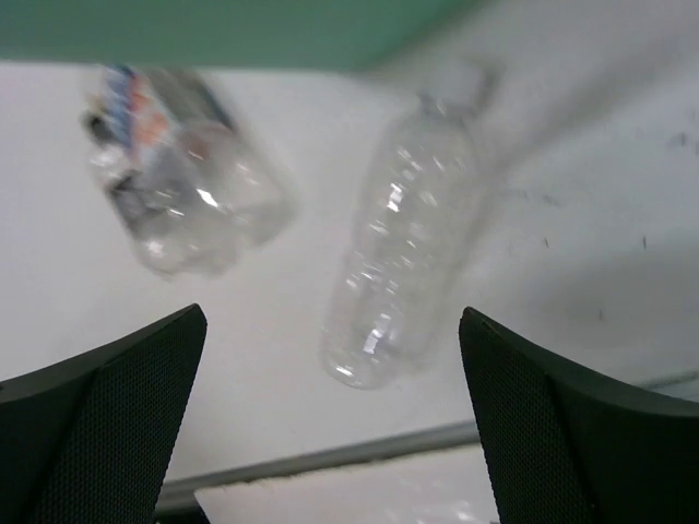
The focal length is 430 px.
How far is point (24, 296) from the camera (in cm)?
56.9
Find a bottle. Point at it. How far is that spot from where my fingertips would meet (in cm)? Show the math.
Where the fingertips would meet: pixel (331, 316), depth ~ 14.9 cm
Bottle: pixel (406, 240), depth ~ 30.3 cm
Forward = object depth - fingertip depth = 30.3 - 14.9 = 15.4 cm
Right of the fingertips ~ 4.7 cm
Down from the fingertips ~ -3.6 cm
Distance = sqrt(forward**2 + right**2 + down**2) = sqrt(15.4**2 + 4.7**2 + (-3.6)**2) = 16.5 cm
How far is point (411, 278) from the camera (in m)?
0.311
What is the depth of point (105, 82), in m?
0.298
